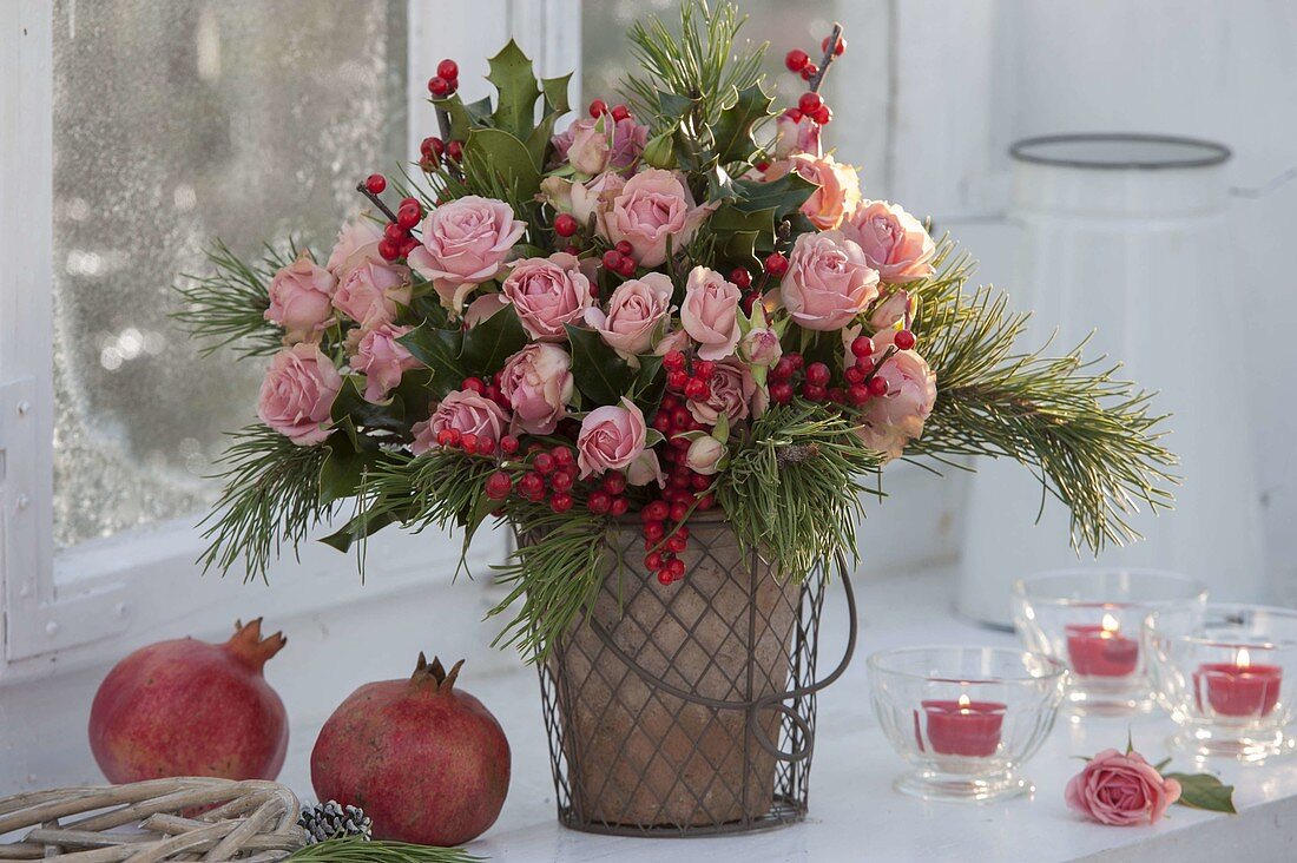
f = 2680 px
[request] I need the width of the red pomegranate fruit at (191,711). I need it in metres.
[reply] Approximately 0.08 m.
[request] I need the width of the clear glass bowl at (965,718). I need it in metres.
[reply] Approximately 0.08 m.
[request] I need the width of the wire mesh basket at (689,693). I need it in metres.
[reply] Approximately 0.13 m.
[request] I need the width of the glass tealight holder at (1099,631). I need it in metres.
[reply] Approximately 0.09 m.
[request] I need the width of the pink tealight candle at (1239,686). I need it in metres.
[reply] Approximately 0.04 m.
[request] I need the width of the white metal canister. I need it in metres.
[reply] Approximately 0.17 m.
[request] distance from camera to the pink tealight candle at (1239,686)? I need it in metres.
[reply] 1.27 m or so.
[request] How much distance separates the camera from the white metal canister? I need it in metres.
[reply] Its depth is about 1.49 m.
